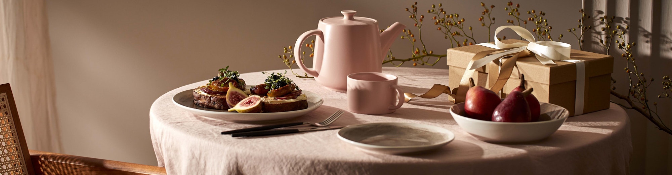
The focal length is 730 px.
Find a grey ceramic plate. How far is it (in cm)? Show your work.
Position in the image: (242, 118)
Endpoints: (172, 101), (316, 108)
Span in pixels = √((316 - 172)² + (108 - 101)²) = 144 px
Actual span ≈ 26.8 cm
Depth = focal length × actual span / span in pixels = 730 × 26.8 / 144 = 135.9 cm
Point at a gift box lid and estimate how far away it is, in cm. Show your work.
Position in the image: (537, 67)
Endpoints: (447, 58), (613, 70)
Span in pixels = √((613 - 447)² + (70 - 58)²) = 166 px
Actual span ≈ 31.8 cm
Depth = focal length × actual span / span in pixels = 730 × 31.8 / 166 = 139.8 cm
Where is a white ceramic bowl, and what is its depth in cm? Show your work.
Position in the image: (512, 128)
Endpoints: (461, 126), (561, 124)
Span in pixels = √((561 - 461)² + (126 - 124)²) = 100 px
Actual span ≈ 16.2 cm
Depth = focal length × actual span / span in pixels = 730 × 16.2 / 100 = 118.3 cm
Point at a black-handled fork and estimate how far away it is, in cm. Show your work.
Position in the image: (289, 124)
Endpoints: (221, 134), (340, 116)
Span in pixels = √((340 - 221)² + (134 - 116)²) = 120 px
Actual span ≈ 22.2 cm
Depth = focal length × actual span / span in pixels = 730 × 22.2 / 120 = 135.1 cm
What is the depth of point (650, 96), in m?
1.926
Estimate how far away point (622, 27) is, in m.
1.876
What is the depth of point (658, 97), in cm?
190.4
